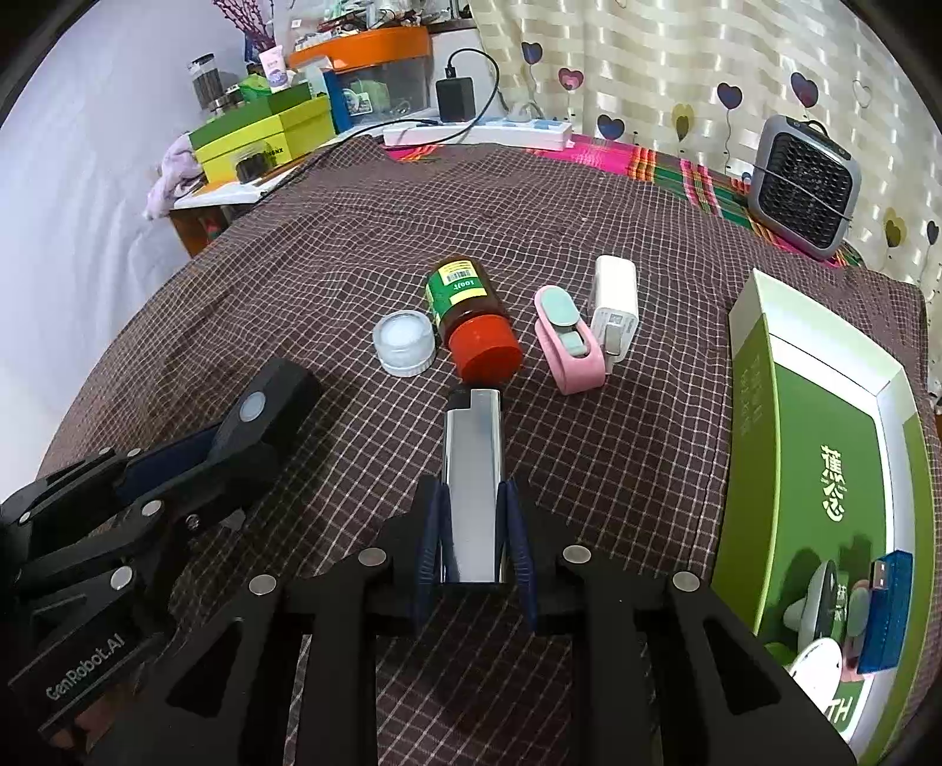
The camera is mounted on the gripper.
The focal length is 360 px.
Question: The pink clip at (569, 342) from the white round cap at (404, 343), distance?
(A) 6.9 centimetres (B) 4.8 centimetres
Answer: (A)

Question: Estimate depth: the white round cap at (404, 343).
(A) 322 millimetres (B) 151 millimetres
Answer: (B)

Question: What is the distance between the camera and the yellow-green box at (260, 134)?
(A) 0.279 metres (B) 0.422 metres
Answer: (B)

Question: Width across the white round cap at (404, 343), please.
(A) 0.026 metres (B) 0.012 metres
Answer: (A)

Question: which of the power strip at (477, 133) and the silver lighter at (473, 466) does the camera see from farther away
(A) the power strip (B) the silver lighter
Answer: (A)

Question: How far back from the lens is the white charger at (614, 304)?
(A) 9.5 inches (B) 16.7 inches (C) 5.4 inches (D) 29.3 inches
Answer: (C)

